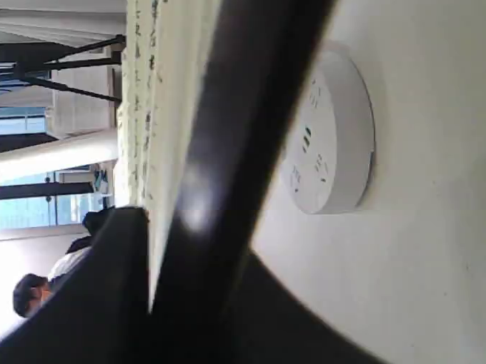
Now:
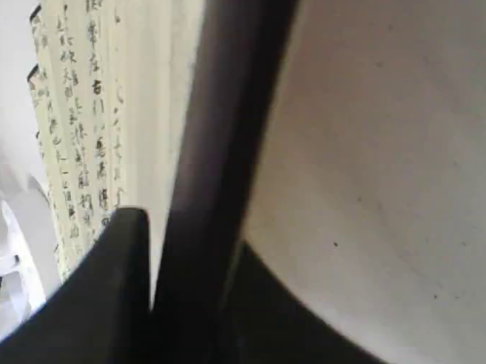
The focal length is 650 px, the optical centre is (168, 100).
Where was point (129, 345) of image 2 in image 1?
on the gripper
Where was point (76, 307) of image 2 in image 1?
on the gripper
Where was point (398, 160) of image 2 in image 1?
out of view
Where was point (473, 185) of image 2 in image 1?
out of view
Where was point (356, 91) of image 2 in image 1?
out of view
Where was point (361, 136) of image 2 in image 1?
out of view
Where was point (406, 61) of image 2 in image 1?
out of view
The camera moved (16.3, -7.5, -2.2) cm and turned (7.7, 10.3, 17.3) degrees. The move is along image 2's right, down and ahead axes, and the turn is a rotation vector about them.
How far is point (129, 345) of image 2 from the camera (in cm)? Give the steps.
Match in image 1: it moves with the camera, so can't triangulate
Depth by eye ≈ 7.1 cm
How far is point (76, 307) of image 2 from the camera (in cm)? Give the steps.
Match in image 1: it moves with the camera, so can't triangulate
Depth by eye ≈ 8.1 cm
